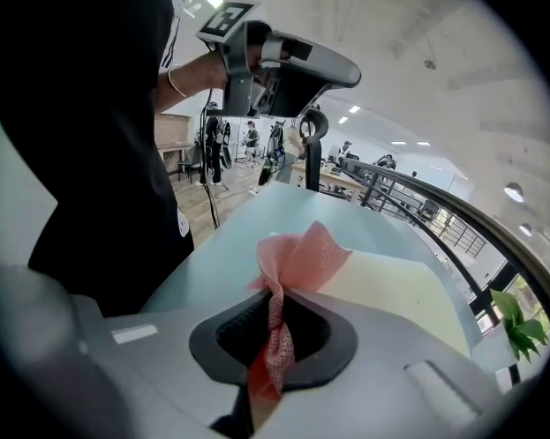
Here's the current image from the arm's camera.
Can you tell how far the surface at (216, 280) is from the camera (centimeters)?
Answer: 17 centimeters, roughly.
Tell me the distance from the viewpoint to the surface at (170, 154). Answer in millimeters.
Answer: Roughly 2568 millimeters.
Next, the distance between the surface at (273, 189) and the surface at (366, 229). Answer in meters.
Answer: Estimated: 0.39 meters.
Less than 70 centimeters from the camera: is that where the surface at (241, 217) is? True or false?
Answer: true
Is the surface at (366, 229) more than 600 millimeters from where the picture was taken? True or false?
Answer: false
